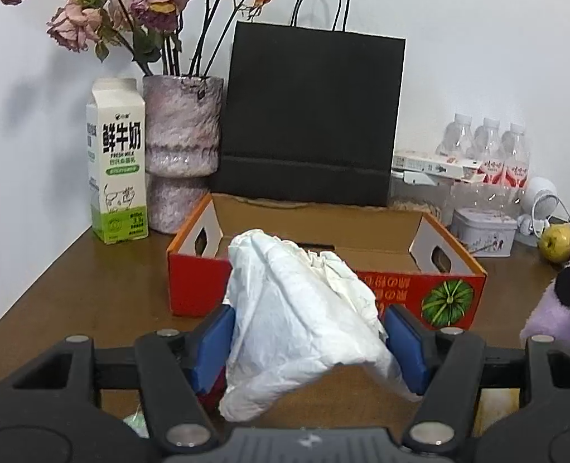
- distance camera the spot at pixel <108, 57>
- 64.3 cm
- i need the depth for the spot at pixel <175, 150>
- 58.0 cm
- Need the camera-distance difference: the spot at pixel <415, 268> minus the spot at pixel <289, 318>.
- 45.8 cm
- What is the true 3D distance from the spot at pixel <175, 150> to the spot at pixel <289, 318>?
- 50.1 cm
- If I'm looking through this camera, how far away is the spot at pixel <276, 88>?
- 57.7 cm
